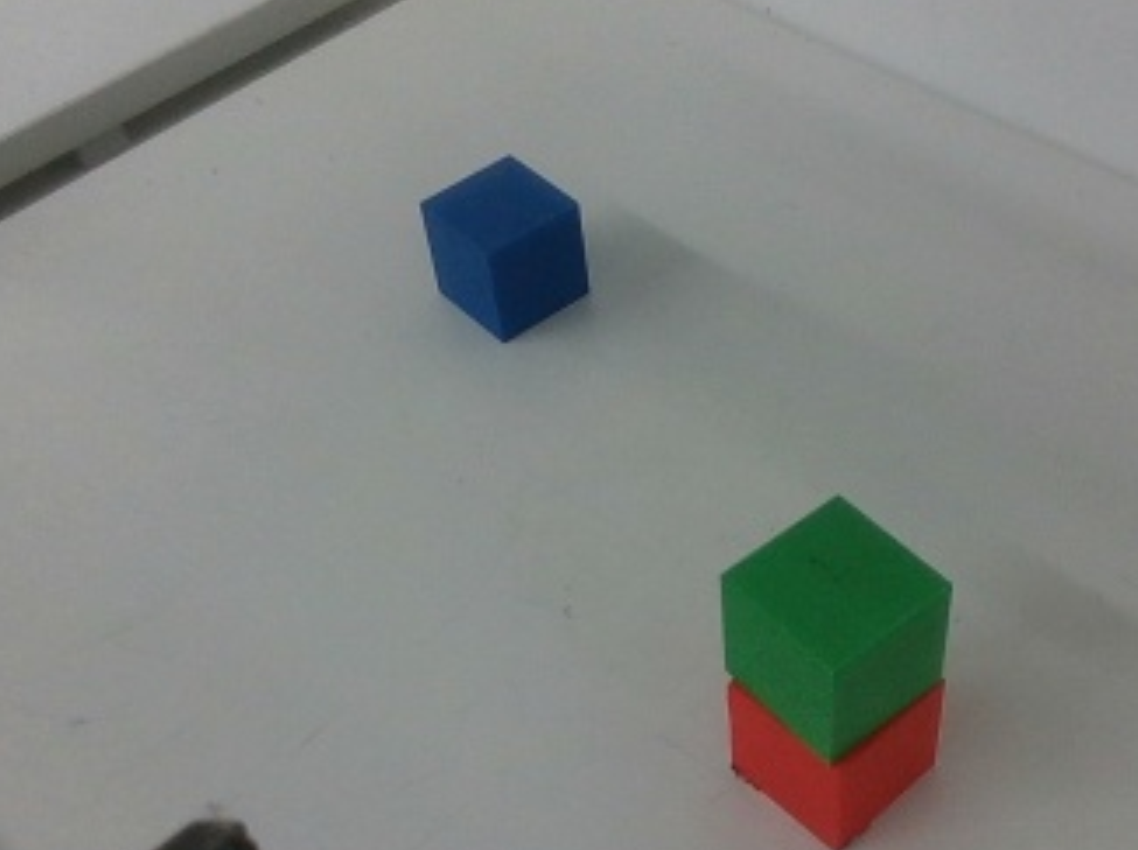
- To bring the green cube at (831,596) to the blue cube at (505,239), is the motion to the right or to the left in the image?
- Left
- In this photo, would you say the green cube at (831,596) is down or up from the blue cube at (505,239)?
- Down
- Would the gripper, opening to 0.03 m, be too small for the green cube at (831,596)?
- Yes
